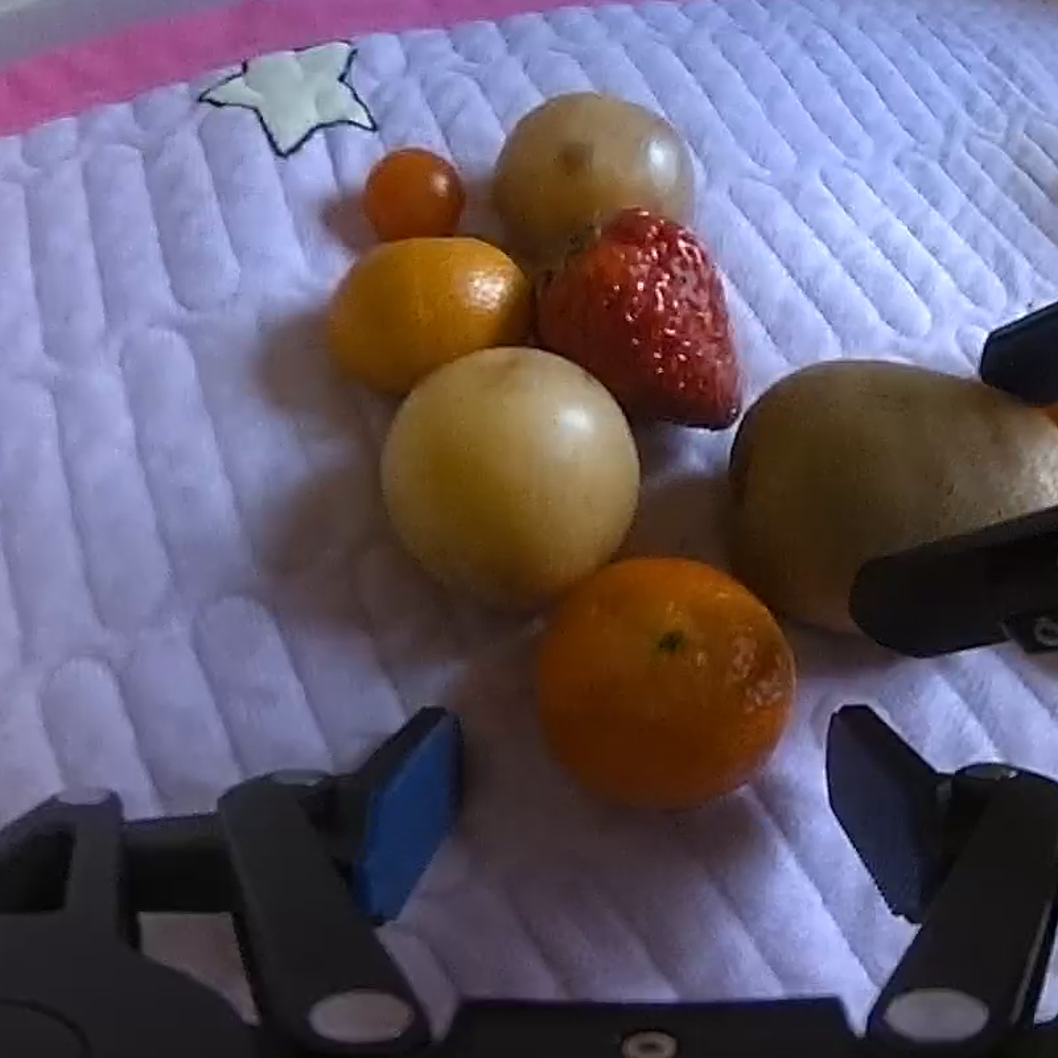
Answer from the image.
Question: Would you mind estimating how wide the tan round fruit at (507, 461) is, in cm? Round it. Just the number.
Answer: 4

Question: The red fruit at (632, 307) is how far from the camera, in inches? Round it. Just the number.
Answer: 7

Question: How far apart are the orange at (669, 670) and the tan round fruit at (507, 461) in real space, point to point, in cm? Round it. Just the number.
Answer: 4

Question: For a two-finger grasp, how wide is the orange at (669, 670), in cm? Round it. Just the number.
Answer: 4

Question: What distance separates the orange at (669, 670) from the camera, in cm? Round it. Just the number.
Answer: 14

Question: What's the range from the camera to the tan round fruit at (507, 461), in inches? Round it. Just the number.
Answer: 6

